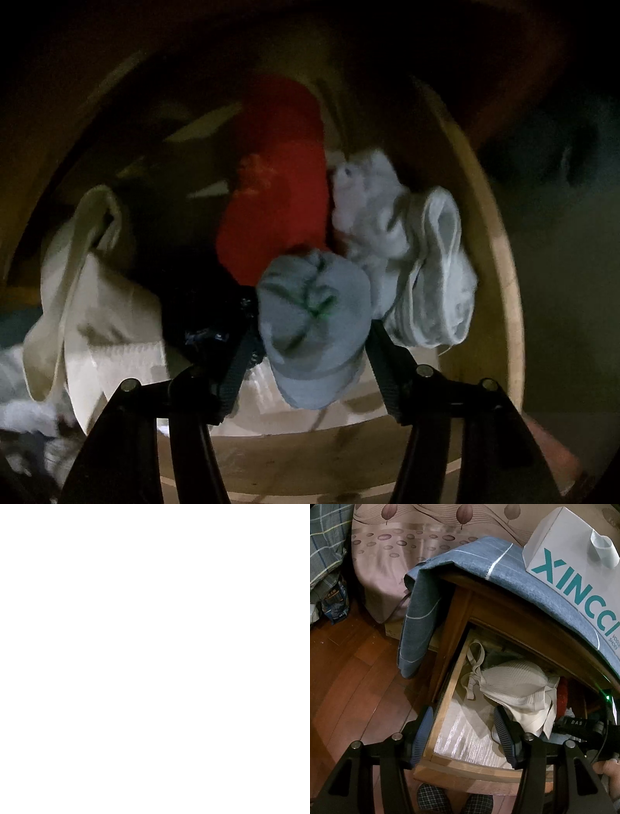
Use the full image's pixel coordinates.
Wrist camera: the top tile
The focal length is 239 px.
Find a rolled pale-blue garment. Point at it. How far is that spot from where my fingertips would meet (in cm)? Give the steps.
Where the fingertips would meet: at (311, 331), depth ≈ 12.9 cm
Rolled pale-blue garment: at (314, 322), depth ≈ 8.0 cm
Forward = object depth - fingertip depth = 8.0 - 12.9 = -4.9 cm
Right of the fingertips ≈ 0.1 cm
Down from the fingertips ≈ -1.7 cm
Total distance = sqrt(forward^2 + right^2 + down^2) = sqrt((-4.9)^2 + 0.1^2 + (-1.7)^2) = 5.2 cm
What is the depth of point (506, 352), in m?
0.078
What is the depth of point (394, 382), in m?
0.066
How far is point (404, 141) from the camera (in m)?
0.121
